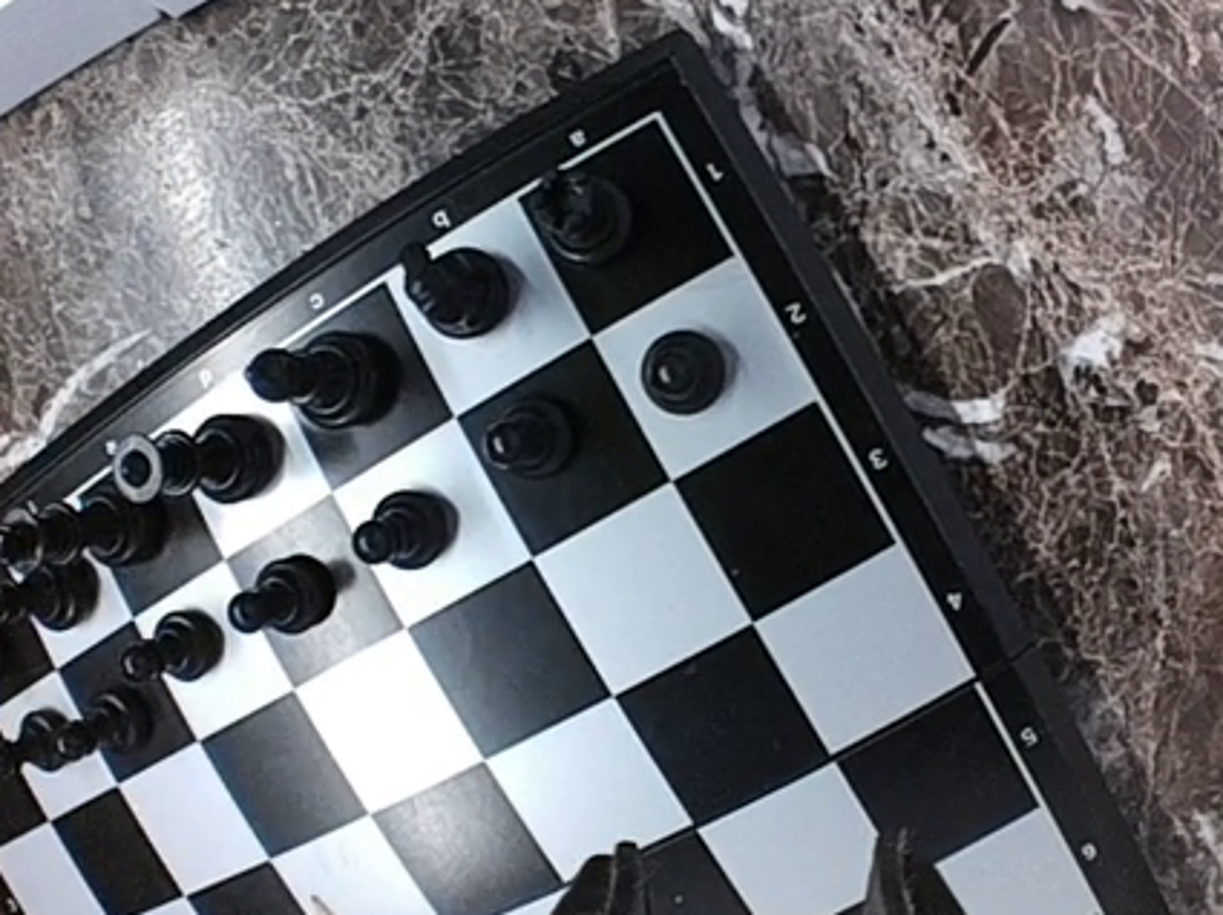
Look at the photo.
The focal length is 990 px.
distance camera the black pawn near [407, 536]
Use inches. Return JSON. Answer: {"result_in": 7.0}
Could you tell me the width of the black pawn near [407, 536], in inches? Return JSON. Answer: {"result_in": 0.6}
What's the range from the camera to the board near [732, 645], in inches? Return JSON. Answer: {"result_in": 7.4}
